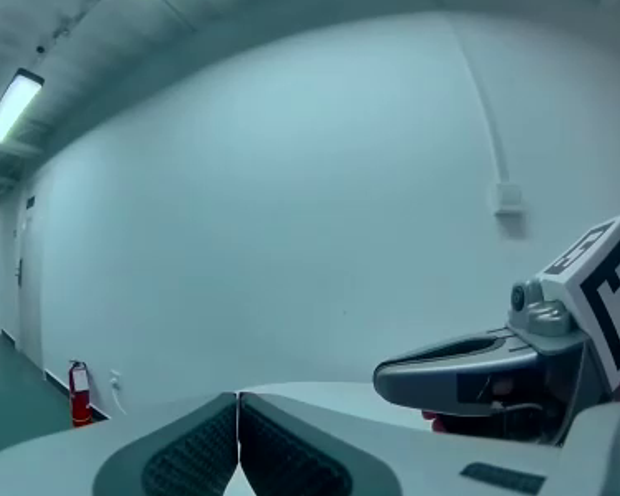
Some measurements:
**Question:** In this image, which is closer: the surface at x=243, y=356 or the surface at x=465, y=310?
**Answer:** The surface at x=465, y=310.

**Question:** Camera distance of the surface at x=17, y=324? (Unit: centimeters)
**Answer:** It's about 157.9 cm away.

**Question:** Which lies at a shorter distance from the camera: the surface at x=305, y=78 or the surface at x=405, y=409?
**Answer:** Closer: the surface at x=405, y=409

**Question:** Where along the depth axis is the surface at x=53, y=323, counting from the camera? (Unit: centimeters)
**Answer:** That's 129.9 cm.

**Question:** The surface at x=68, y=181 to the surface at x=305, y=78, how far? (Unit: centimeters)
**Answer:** ~197.5 cm

